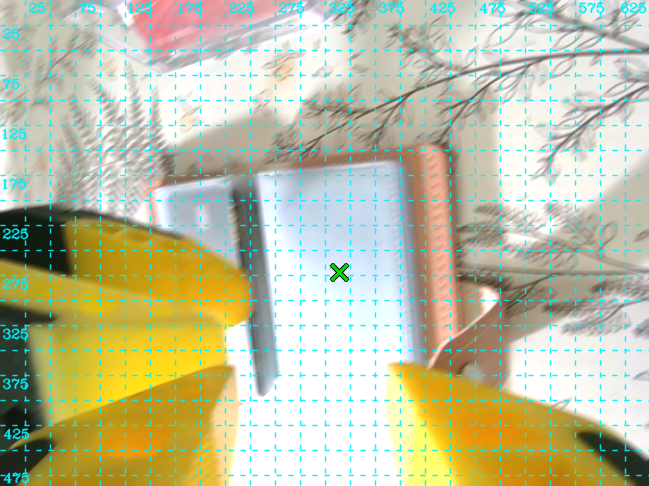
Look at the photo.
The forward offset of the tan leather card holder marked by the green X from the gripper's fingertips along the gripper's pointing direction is 6.1 cm.
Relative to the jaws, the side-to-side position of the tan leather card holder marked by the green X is 1.0 cm to the right.
